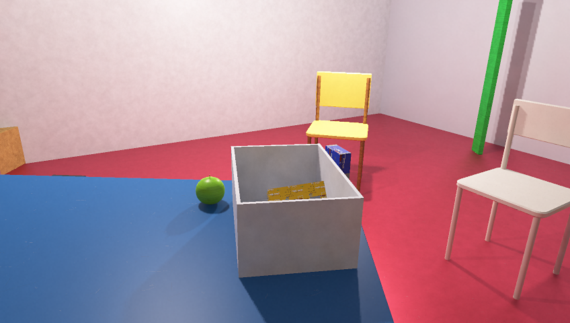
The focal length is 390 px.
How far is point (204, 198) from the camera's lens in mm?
1118

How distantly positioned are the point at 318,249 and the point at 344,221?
82 mm

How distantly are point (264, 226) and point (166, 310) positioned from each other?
23.9 centimetres

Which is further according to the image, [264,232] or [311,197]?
[311,197]

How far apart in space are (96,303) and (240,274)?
277 mm

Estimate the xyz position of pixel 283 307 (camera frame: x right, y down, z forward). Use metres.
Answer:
(-0.003, 0.275, 0.746)

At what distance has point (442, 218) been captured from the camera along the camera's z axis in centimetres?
262.7

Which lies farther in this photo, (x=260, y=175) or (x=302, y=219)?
(x=260, y=175)

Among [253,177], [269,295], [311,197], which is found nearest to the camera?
[269,295]

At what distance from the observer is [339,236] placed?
83.4 cm

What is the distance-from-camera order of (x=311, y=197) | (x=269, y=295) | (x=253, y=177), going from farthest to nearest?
(x=253, y=177) > (x=311, y=197) > (x=269, y=295)

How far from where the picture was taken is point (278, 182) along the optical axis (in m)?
1.18

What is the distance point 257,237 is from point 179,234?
281 mm

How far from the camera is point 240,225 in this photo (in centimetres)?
78.8

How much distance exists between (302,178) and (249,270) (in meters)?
0.42

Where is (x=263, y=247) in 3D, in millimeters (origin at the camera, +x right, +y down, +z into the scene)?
(-45, 178, 814)

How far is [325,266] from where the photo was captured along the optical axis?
85.4cm

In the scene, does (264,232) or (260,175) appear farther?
(260,175)

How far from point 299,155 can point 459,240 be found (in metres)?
1.64

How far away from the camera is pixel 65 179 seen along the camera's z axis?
131.2 cm

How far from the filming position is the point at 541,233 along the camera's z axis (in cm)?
245.7

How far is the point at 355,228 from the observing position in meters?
0.83

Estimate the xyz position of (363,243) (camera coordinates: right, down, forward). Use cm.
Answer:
(19.2, 20.0, 96.8)
